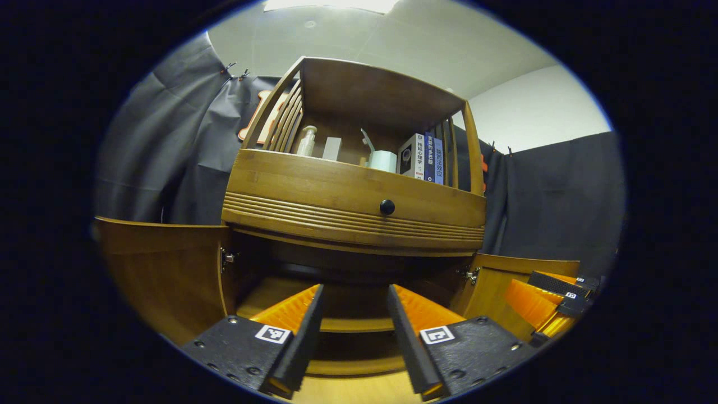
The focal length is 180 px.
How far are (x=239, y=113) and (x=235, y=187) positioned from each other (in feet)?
2.078

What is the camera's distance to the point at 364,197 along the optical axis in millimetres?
279

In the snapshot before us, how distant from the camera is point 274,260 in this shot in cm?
56.8

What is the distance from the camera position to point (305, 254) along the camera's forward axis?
0.594 metres

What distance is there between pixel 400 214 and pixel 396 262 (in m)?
0.449

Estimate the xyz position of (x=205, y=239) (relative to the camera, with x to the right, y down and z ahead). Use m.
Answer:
(-0.219, 0.057, 0.184)

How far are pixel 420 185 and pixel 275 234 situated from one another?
0.262 m

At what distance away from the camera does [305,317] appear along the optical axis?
0.082 meters

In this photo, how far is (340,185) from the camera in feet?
0.898

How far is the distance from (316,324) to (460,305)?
0.389 metres

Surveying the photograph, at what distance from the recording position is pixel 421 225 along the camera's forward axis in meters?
0.294

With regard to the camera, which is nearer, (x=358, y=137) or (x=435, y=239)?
(x=435, y=239)

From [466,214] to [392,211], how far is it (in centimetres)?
17.4

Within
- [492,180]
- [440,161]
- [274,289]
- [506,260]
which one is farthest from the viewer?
[492,180]

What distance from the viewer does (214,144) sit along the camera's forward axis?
0.522 m

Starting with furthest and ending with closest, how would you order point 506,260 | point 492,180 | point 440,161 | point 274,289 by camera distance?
point 492,180 → point 440,161 → point 274,289 → point 506,260

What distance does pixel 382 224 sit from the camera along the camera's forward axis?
0.281 m

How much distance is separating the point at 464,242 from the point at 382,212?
196 mm

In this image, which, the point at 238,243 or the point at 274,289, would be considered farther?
the point at 274,289

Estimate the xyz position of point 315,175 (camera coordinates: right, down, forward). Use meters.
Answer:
(-0.066, -0.050, 0.268)

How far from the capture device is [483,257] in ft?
1.010

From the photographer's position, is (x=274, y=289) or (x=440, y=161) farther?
(x=440, y=161)

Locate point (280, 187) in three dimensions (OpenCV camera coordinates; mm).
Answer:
(-120, -30, 256)
